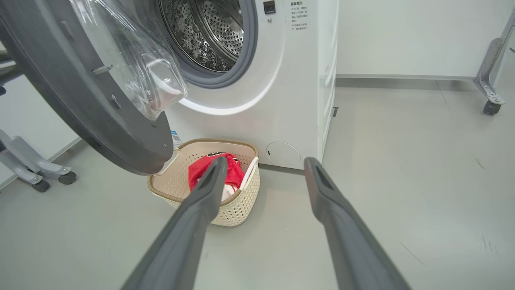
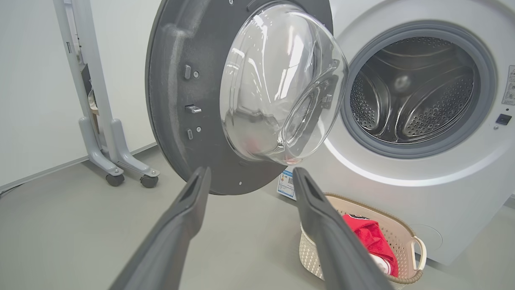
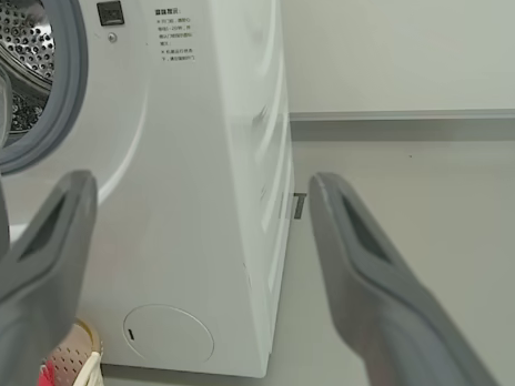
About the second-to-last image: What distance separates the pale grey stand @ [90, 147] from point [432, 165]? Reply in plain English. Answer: Estimated: 111.7 centimeters.
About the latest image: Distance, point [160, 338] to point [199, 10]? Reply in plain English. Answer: Roughly 38.3 centimeters in a straight line.
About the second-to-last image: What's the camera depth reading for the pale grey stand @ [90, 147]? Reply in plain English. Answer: About 76.2 centimeters from the camera.
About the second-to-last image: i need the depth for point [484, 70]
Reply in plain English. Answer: Close to 39.4 centimeters.
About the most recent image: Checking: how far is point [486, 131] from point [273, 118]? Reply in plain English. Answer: Somewhere around 58.1 centimeters.
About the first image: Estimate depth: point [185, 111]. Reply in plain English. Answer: I'd estimate 63.0 centimeters.
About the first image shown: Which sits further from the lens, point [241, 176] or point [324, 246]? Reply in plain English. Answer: Point [241, 176] is further away.
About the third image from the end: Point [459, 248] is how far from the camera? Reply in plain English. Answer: I'd estimate 39.3 centimeters.
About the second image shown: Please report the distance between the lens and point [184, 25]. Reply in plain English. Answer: 22.7 centimeters, roughly.
